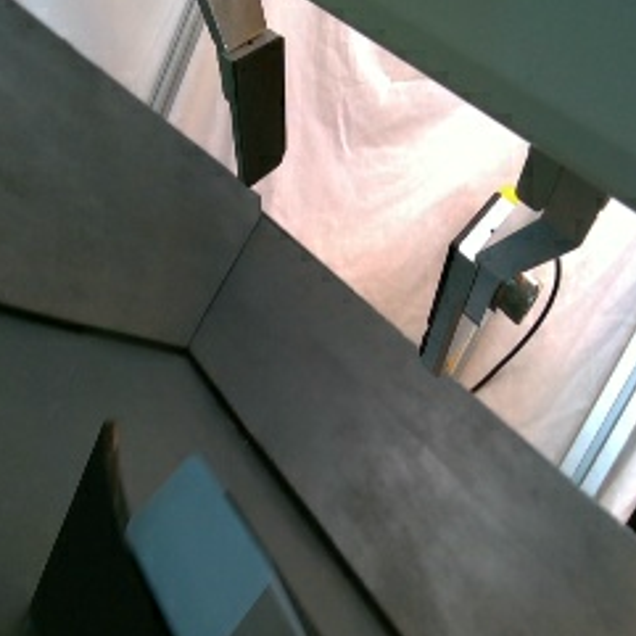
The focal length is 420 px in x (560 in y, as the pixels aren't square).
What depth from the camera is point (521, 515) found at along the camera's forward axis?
0.37m

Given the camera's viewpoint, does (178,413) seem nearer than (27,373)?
No

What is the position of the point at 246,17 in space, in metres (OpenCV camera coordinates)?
(-0.023, -0.072, 0.131)

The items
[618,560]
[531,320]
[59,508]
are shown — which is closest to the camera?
[59,508]

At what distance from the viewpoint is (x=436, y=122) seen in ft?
2.15

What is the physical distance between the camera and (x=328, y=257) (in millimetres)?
681

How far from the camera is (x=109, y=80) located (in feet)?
1.41

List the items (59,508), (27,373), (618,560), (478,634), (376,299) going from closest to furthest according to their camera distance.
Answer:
(59,508) < (27,373) < (478,634) < (618,560) < (376,299)

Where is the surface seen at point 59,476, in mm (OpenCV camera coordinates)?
(-153, 70, 240)

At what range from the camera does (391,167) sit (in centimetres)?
67.6

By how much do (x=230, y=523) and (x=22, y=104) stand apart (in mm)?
357

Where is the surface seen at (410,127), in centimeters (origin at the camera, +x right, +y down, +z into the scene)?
(15.0, -23.2, 67.7)

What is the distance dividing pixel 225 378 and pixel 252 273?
136mm

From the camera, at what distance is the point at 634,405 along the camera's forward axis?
1.380 feet

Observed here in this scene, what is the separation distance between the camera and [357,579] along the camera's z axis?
0.34 meters

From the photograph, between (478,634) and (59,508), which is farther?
(478,634)

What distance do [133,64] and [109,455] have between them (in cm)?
94.7

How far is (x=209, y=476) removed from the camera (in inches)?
6.12

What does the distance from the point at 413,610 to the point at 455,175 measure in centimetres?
45.2

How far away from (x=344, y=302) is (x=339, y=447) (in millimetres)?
161

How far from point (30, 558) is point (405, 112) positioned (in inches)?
26.07

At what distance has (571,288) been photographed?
1.641 ft
